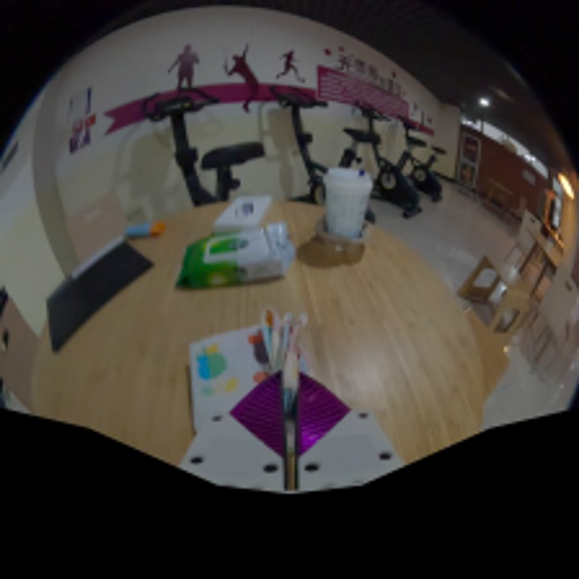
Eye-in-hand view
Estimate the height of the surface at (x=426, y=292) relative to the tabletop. 0.00 meters.
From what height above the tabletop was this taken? 0.25 meters.
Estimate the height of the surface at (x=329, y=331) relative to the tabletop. 0.00 meters.
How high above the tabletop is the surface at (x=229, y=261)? 0.04 meters.
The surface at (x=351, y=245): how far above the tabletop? 0.03 meters.
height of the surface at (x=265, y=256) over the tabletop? 0.04 meters.
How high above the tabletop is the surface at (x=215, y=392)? 0.03 meters.
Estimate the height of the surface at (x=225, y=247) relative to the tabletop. 0.04 meters.
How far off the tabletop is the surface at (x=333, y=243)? 0.03 meters.
